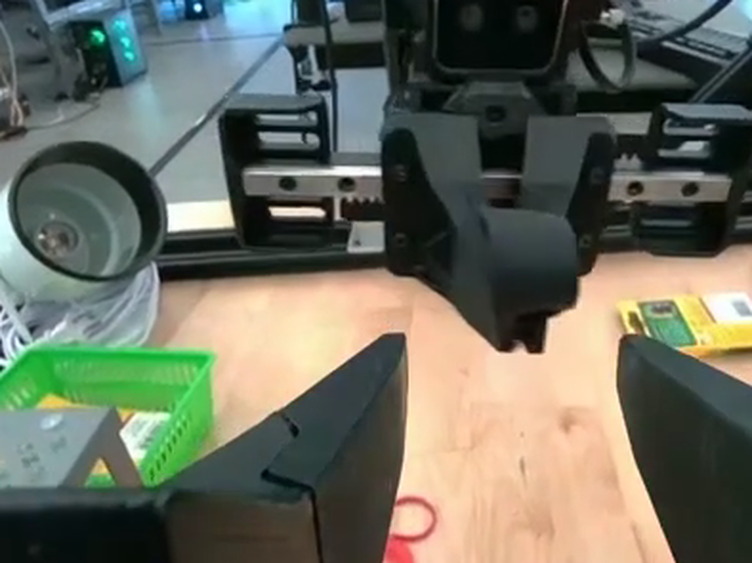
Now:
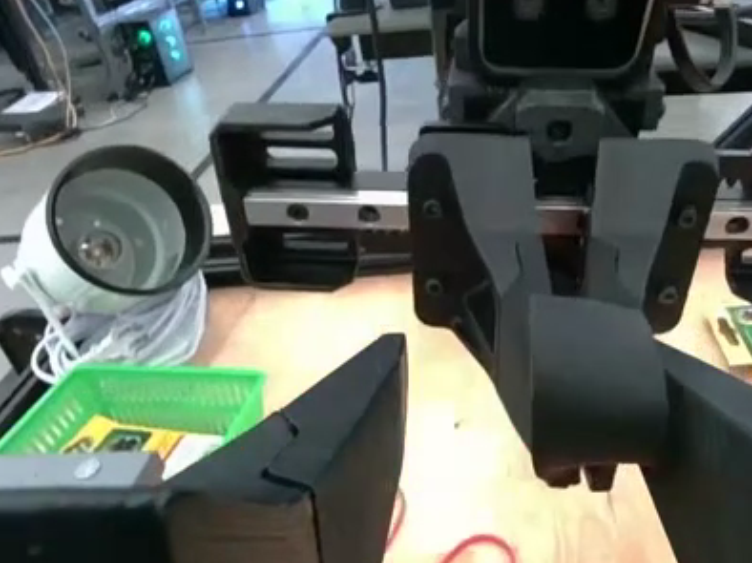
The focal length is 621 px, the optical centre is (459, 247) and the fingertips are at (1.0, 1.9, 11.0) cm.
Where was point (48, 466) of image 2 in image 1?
[11, 422]
